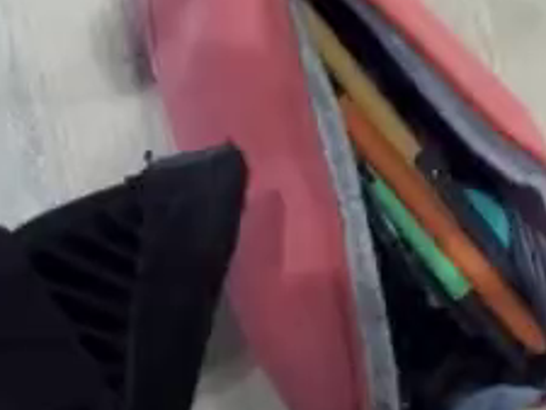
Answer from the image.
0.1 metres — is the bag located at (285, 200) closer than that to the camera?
no
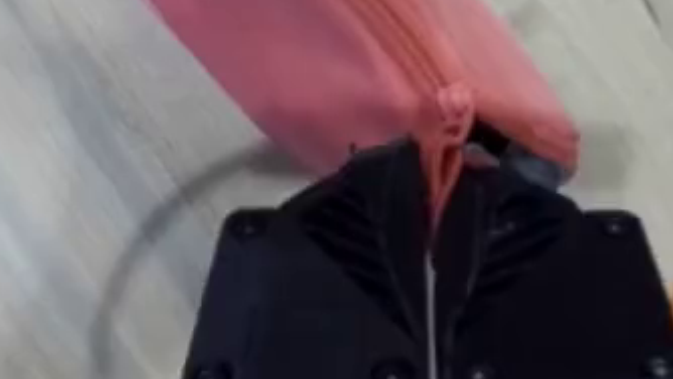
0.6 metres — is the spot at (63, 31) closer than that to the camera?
yes
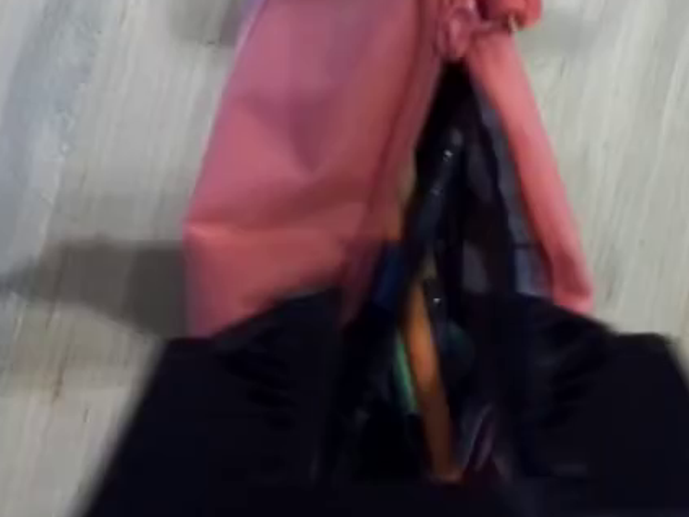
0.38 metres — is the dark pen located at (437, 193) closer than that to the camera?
yes
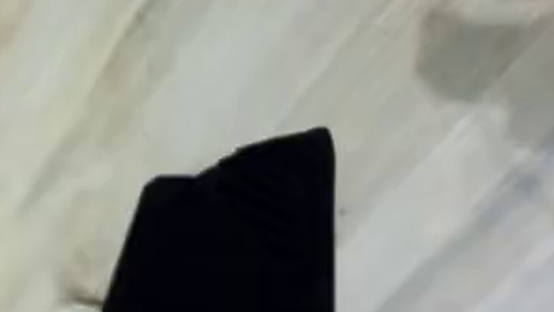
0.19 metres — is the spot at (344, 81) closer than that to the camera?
no
